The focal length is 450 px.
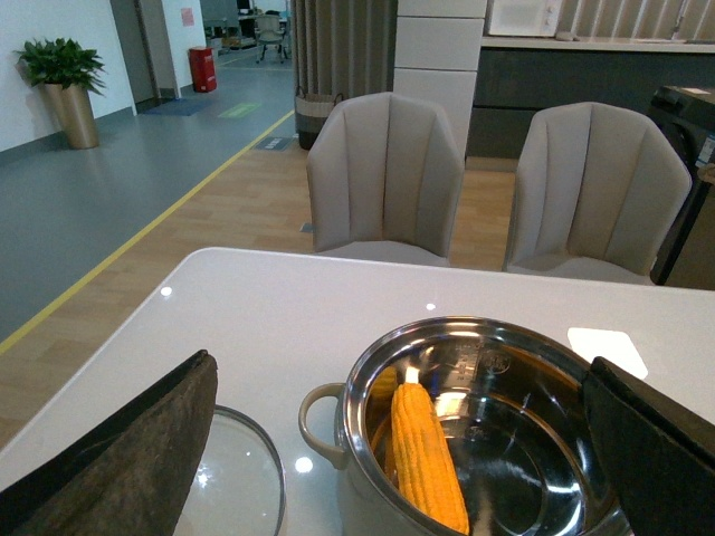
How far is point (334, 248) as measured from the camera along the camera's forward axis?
1.515 m

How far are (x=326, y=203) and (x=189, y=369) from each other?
4.477 ft

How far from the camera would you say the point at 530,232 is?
4.536 feet

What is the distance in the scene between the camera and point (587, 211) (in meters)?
1.391

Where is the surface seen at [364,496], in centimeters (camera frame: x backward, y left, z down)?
(-32.6, -0.6, 16.3)

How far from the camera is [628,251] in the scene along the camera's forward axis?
138.0 centimetres

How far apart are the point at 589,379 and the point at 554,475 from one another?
0.368 m

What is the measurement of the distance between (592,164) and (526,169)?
0.231 m

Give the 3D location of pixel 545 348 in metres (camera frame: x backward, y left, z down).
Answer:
(-0.436, -0.186, 0.073)

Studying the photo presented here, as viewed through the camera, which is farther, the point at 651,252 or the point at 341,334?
the point at 651,252

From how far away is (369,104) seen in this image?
1389mm

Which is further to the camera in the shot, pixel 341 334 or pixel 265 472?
pixel 341 334

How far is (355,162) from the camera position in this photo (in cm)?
143.2

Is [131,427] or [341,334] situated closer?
[131,427]

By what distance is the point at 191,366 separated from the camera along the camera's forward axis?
0.295 feet

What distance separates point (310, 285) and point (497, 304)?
319 millimetres

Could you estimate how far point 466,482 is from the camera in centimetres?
41.9

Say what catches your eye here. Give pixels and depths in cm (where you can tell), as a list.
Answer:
- red bin [202,67]
- glass lid [240,481]
- pot [480,437]: 44.9 cm
- potted plant [66,84]
